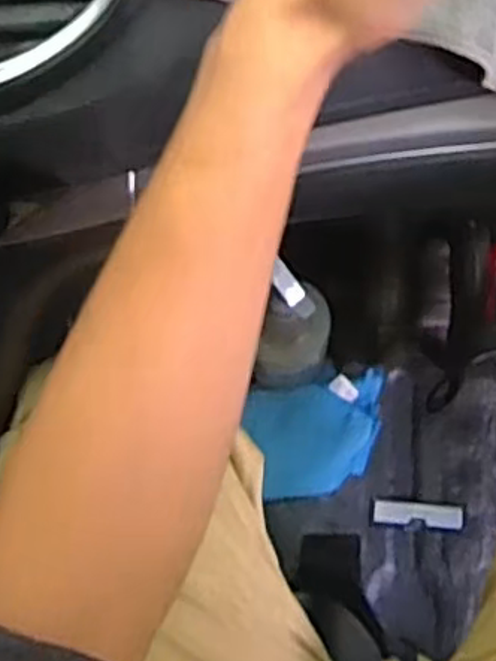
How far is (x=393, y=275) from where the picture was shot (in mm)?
803

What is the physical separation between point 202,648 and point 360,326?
36.0cm

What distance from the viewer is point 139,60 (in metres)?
0.343

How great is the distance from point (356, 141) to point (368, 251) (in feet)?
1.346

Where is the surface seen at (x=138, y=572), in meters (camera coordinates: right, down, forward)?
(-0.036, 0.078, 0.304)

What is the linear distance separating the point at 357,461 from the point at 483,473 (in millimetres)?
142

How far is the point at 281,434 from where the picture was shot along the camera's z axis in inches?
35.79

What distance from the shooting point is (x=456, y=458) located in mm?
938

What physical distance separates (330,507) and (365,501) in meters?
0.039

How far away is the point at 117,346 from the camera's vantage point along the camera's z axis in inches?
11.01

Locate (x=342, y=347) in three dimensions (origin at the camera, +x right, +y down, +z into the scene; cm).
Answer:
(9.4, 1.5, 83.4)

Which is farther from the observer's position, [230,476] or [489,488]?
[489,488]

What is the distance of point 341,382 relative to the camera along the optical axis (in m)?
0.930

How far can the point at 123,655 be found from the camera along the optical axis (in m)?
0.317

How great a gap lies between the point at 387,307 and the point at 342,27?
589 millimetres

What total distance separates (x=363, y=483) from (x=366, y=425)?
62 millimetres

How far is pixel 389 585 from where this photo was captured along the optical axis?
927 mm

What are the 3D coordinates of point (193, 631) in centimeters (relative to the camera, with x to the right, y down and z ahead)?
(-3.0, 17.0, 53.6)

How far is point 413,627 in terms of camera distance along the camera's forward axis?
92.9 centimetres
